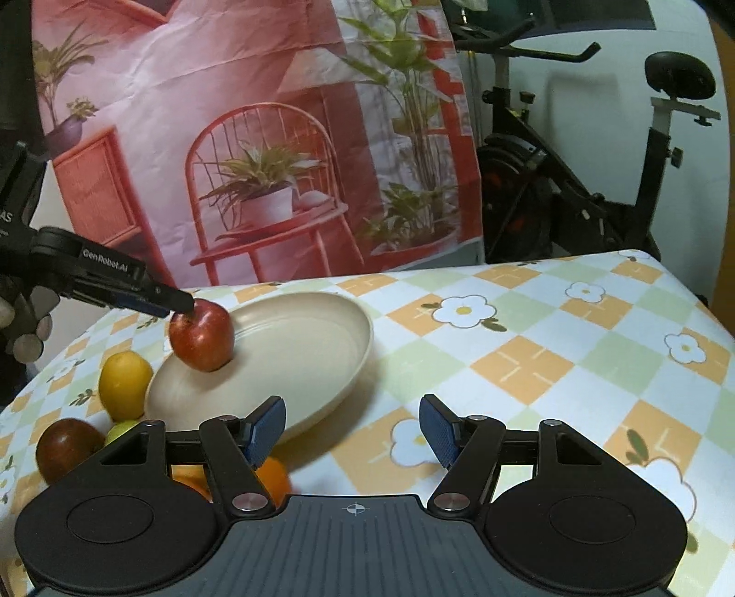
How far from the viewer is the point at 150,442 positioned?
72mm

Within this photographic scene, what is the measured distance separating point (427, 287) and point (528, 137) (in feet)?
3.049

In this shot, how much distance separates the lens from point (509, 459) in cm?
8.5

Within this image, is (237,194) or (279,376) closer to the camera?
(279,376)

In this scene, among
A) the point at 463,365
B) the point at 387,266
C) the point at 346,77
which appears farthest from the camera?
the point at 387,266

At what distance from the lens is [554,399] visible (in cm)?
18.2

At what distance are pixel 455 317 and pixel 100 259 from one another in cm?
27.6

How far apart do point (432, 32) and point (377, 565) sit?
124.0 centimetres

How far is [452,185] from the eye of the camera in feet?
3.425

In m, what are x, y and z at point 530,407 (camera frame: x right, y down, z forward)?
(0.108, 0.052, 0.184)

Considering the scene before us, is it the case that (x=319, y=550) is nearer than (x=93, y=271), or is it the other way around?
(x=319, y=550)

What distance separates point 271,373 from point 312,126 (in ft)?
2.573

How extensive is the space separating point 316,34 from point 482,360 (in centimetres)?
95.2

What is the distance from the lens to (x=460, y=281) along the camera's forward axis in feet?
1.117

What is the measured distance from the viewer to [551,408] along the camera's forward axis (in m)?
0.177

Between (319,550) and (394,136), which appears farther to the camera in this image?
(394,136)

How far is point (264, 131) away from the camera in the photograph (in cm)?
77.2

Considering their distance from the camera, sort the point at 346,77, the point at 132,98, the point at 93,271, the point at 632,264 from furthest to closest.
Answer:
1. the point at 346,77
2. the point at 132,98
3. the point at 632,264
4. the point at 93,271

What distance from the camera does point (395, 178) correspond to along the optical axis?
970 mm

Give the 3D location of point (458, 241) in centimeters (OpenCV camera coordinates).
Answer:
(37.4, -27.9, 114.7)

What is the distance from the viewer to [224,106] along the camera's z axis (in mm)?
699

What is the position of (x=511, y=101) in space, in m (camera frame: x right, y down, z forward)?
(0.542, -0.749, 0.899)

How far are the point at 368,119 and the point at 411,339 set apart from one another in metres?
0.833
